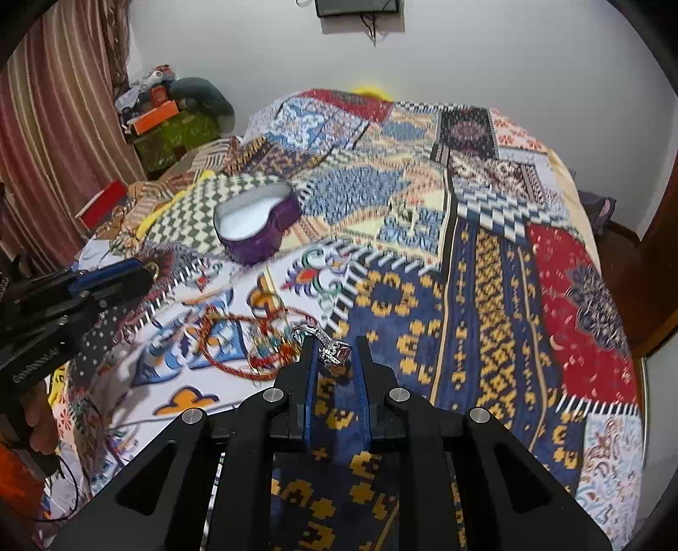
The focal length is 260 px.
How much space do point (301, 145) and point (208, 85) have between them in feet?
4.26

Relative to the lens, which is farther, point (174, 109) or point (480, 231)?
point (174, 109)

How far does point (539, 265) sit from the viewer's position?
19.4 cm

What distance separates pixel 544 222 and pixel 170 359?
384 millimetres

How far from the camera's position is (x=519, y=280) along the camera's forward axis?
7.28 inches

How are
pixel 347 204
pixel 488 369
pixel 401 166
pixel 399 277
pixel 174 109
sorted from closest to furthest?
pixel 488 369
pixel 399 277
pixel 347 204
pixel 401 166
pixel 174 109

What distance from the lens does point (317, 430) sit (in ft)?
0.35

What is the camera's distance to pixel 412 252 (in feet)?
0.66

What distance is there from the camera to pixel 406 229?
21.4 cm

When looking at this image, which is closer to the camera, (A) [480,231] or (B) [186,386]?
(B) [186,386]

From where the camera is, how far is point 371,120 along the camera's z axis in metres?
0.58

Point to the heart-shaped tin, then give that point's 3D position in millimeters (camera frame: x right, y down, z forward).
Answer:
(253, 220), at (-91, -59, 269)

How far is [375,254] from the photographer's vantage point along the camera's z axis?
200 mm

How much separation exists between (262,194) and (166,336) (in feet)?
0.64

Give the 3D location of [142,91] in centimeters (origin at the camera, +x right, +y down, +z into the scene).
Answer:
(-119.3, -115.1, 96.2)

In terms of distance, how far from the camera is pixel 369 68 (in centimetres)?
103.0

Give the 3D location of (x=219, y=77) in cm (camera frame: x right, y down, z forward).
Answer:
(-75.5, -128.0, 120.0)

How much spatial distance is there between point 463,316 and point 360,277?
75 mm
